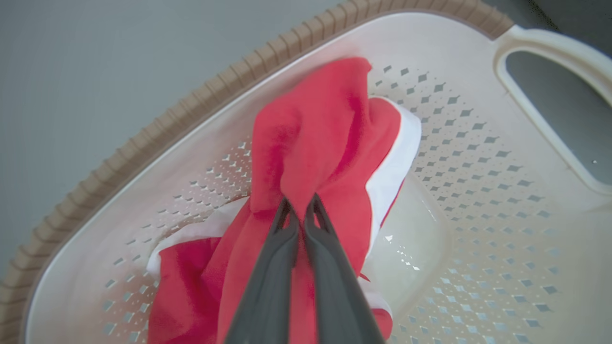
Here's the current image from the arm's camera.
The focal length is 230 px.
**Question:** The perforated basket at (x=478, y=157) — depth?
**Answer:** 16.6 cm

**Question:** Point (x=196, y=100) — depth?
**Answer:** 11.8 cm

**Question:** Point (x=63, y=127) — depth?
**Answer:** 26.9 cm

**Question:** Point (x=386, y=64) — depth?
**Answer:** 15.7 cm

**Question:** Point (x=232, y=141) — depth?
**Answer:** 15.3 cm

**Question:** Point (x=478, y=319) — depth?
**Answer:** 16.5 cm

